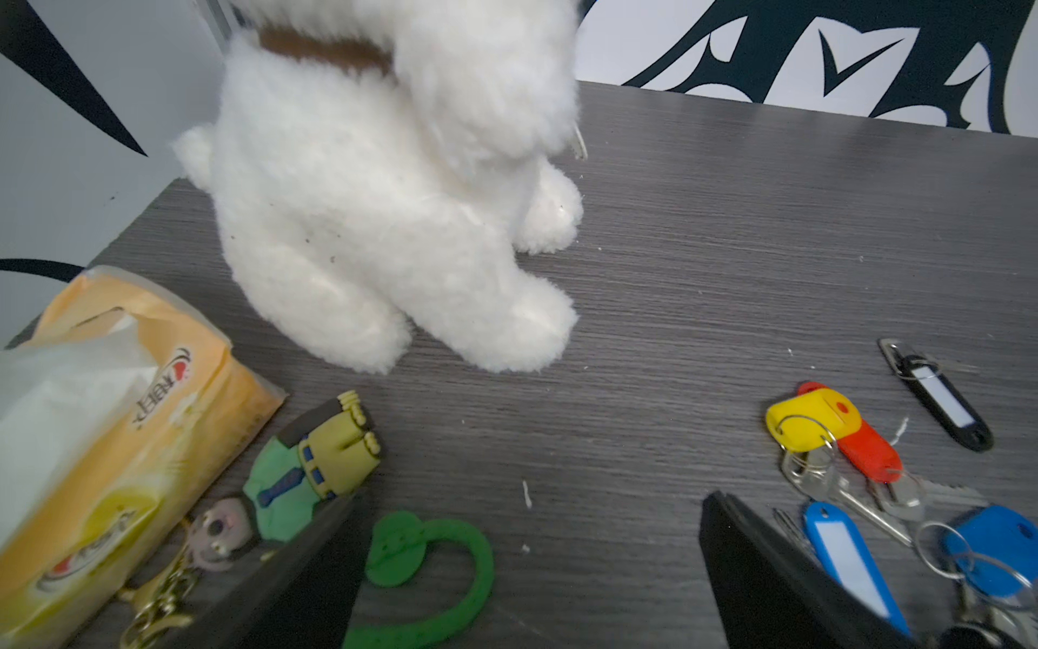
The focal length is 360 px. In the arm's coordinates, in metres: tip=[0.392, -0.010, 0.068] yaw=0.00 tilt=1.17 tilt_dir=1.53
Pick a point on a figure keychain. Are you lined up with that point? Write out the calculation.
Figure keychain: at (304, 466)
Spot straight below the gripper: (514, 555)
Gap right in the picture ≈ -0.077 m
Gap up in the picture ≈ 0.022 m
Picture right, in the arm's axes = (cos(yaw), sin(yaw)) = (cos(0.00), sin(0.00)) = (1.000, 0.000)
Picture up, in the arm's axes = (-sin(yaw), cos(yaw)) = (0.000, 1.000)
Move = gap right * picture right + gap up * picture up = -0.077 * (1.000, 0.000) + 0.022 * (0.000, 1.000) = (-0.077, 0.022) m
Target = tip + move = (0.392, -0.010) + (-0.077, 0.022) = (0.315, 0.012) m
Distance to move = sqrt((-0.077)^2 + 0.022^2) = 0.080 m
Lined up (within 0.02 m)? 0.080 >= 0.02, so no
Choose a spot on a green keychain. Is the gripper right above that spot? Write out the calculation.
Green keychain: at (397, 550)
Spot straight below the gripper: (514, 555)
Gap right in the picture ≈ -0.042 m
Gap up in the picture ≈ 0.001 m
Picture right, in the arm's axes = (cos(yaw), sin(yaw)) = (cos(0.00), sin(0.00)) = (1.000, 0.000)
Picture up, in the arm's axes = (-sin(yaw), cos(yaw)) = (0.000, 1.000)
Move = gap right * picture right + gap up * picture up = -0.042 * (1.000, 0.000) + 0.001 * (0.000, 1.000) = (-0.042, 0.001) m
Target = tip + move = (0.392, -0.010) + (-0.042, 0.001) = (0.350, -0.009) m
Distance to move = sqrt((-0.042)^2 + 0.001^2) = 0.042 m
Lined up (within 0.02 m)? 0.042 >= 0.02, so no
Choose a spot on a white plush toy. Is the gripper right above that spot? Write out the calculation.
White plush toy: at (381, 196)
Spot straight below the gripper: (514, 555)
Gap right in the picture ≈ -0.047 m
Gap up in the picture ≈ 0.076 m
Picture right, in the arm's axes = (cos(yaw), sin(yaw)) = (cos(0.00), sin(0.00)) = (1.000, 0.000)
Picture up, in the arm's axes = (-sin(yaw), cos(yaw)) = (0.000, 1.000)
Move = gap right * picture right + gap up * picture up = -0.047 * (1.000, 0.000) + 0.076 * (0.000, 1.000) = (-0.047, 0.076) m
Target = tip + move = (0.392, -0.010) + (-0.047, 0.076) = (0.345, 0.066) m
Distance to move = sqrt((-0.047)^2 + 0.076^2) = 0.089 m
Lined up (within 0.02 m)? 0.089 >= 0.02, so no
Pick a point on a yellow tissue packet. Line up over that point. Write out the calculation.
Yellow tissue packet: at (112, 438)
Spot straight below the gripper: (514, 555)
Gap right in the picture ≈ -0.132 m
Gap up in the picture ≈ 0.025 m
Picture right, in the arm's axes = (cos(yaw), sin(yaw)) = (cos(0.00), sin(0.00)) = (1.000, 0.000)
Picture up, in the arm's axes = (-sin(yaw), cos(yaw)) = (0.000, 1.000)
Move = gap right * picture right + gap up * picture up = -0.132 * (1.000, 0.000) + 0.025 * (0.000, 1.000) = (-0.132, 0.025) m
Target = tip + move = (0.392, -0.010) + (-0.132, 0.025) = (0.260, 0.015) m
Distance to move = sqrt((-0.132)^2 + 0.025^2) = 0.134 m
Lined up before the move (within 0.02 m)? 0.134 >= 0.02, so no
